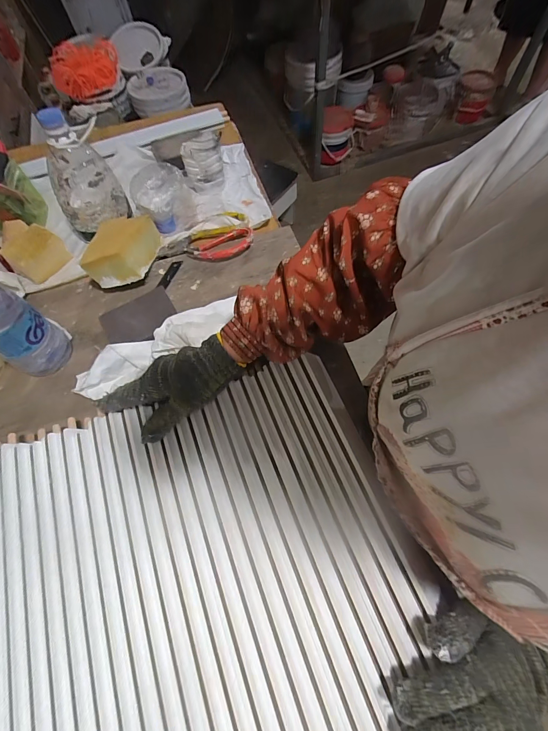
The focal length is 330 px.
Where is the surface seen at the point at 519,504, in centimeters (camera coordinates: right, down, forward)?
(13.7, 7.7, 18.2)

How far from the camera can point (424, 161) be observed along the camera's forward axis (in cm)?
188.4

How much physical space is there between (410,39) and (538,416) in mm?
2511

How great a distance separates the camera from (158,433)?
353 millimetres

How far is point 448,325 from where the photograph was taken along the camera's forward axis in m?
0.203

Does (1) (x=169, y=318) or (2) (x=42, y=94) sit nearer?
(1) (x=169, y=318)

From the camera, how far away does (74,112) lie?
143.4 cm

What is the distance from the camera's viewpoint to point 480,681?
0.241 meters

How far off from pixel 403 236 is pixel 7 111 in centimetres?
157.6

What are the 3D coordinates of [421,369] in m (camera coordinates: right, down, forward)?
(0.101, 0.003, 0.224)

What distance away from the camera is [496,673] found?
244 millimetres

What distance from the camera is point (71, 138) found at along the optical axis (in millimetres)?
447

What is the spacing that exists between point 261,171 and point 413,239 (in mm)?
1370

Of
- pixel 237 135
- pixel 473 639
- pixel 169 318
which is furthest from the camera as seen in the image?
pixel 237 135

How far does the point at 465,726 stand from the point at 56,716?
0.320 metres

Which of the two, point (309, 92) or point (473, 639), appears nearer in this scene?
point (473, 639)

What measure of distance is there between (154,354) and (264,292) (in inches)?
7.01

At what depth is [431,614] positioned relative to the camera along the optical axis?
27.9 centimetres

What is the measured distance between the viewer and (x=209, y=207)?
22.80 inches

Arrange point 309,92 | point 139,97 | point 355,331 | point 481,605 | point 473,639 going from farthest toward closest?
point 309,92 > point 139,97 > point 355,331 > point 473,639 > point 481,605

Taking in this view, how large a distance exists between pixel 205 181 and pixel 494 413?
57.6cm

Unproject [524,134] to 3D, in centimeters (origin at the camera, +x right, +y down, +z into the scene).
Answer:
(14.0, -12.9, 18.3)
